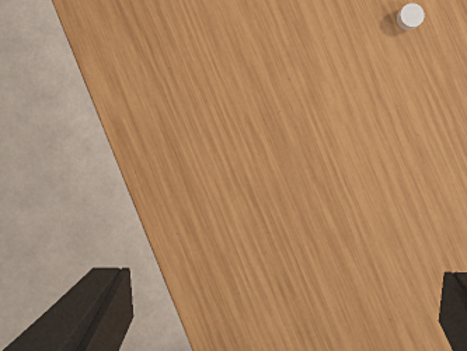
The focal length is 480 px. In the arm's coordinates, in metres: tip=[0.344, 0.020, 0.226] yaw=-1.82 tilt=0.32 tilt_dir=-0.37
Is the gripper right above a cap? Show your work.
Cap: at (410, 16)
Going straight down, the gripper lands at: (266, 184)
Gap right in the picture ≈ 0.119 m
Gap up in the picture ≈ 0.142 m
Picture right, in the arm's axes = (cos(yaw), sin(yaw)) = (cos(-1.82), sin(-1.82)) = (-0.247, -0.969)
Picture up, in the arm's axes = (-sin(yaw), cos(yaw)) = (0.969, -0.247)
Move = gap right × picture right + gap up × picture up = 0.119 × (-0.247, -0.969) + 0.142 × (0.969, -0.247) = (0.108, -0.150) m
Goal = tip + move = (0.344, 0.020) + (0.108, -0.150) = (0.452, -0.130) m
Distance to move = √(0.108² + (-0.150)²) = 0.185 m
Lined up (within 0.02 m)? 0.185 ≥ 0.02, so no
